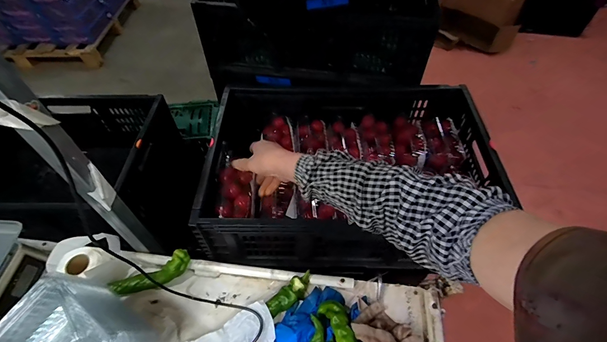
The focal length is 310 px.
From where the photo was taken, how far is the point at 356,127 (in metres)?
0.79

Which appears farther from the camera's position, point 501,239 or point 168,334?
point 168,334

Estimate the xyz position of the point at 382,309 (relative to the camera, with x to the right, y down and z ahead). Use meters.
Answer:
(0.150, 0.263, 0.597)

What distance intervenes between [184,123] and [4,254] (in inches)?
29.82

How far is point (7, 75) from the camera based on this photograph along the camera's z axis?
346mm

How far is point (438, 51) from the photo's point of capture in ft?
7.93

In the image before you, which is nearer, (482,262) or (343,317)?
(482,262)

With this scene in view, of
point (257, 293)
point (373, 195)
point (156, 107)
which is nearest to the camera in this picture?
point (373, 195)

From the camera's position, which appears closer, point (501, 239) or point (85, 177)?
point (501, 239)

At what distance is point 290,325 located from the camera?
0.56 metres

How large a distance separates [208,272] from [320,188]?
1.071 feet

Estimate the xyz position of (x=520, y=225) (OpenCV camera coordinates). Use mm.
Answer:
(190, 47, 277)

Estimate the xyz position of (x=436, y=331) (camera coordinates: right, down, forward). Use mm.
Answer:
(245, 294, 577)

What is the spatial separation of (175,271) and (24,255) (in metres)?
0.28

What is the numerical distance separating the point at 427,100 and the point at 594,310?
0.65m

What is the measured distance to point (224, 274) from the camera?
2.061 feet

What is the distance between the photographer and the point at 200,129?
1.26 meters

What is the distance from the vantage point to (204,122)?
1.26 meters

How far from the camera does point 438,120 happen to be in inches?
30.15

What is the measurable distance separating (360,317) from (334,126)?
1.414 feet

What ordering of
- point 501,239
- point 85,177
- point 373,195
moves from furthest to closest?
point 85,177 > point 373,195 > point 501,239

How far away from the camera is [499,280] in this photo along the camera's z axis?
281mm

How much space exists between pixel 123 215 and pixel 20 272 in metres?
0.23
